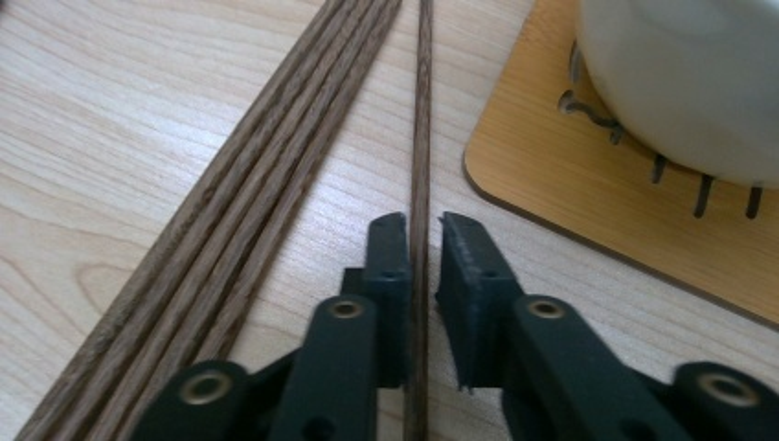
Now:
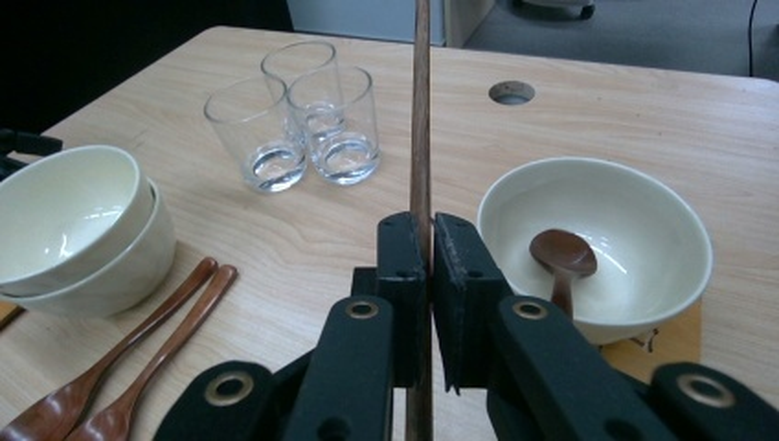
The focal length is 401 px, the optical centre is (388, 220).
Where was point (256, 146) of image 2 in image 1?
out of view
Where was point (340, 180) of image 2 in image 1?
out of view
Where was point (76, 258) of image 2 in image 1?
out of view
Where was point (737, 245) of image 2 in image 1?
out of view
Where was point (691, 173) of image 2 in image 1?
out of view
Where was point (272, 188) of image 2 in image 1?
out of view
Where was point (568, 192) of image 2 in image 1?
out of view
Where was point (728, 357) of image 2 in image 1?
out of view
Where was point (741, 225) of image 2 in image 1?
out of view
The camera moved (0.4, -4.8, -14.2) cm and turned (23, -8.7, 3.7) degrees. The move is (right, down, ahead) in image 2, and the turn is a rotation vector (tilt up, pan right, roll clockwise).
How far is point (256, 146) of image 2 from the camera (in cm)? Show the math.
In image 1: out of view, so can't triangulate
Depth ~ 34.6 cm
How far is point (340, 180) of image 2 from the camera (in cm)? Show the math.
In image 1: out of view, so can't triangulate
Depth ~ 37.3 cm
